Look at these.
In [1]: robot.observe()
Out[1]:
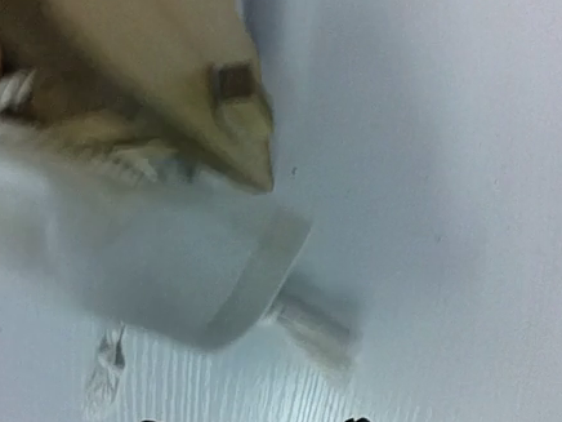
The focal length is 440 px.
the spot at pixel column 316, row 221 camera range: 18 centimeters.
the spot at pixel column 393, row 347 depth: 18 centimeters.
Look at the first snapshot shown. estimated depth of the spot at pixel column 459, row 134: 18 centimeters.
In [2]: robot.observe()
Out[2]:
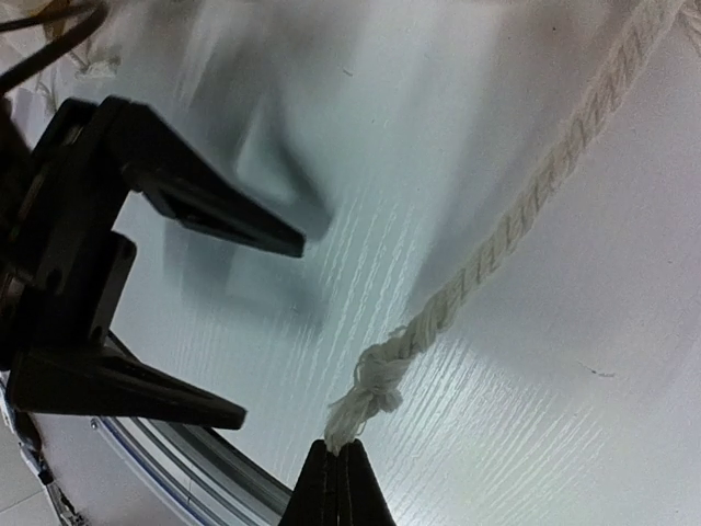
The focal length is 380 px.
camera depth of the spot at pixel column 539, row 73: 10 centimeters.
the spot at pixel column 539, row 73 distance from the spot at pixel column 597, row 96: 2 centimeters.
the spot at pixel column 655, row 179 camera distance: 9 centimeters.
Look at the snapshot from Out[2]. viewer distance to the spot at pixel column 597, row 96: 10 centimeters.
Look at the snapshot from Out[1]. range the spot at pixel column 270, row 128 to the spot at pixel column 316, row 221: 4 centimeters.
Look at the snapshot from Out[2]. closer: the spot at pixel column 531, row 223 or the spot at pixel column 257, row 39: The spot at pixel column 531, row 223.
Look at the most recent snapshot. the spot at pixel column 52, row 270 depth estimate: 10 centimeters.
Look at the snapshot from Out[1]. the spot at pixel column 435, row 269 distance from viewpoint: 18 centimeters.
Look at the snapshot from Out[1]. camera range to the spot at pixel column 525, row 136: 18 centimeters.
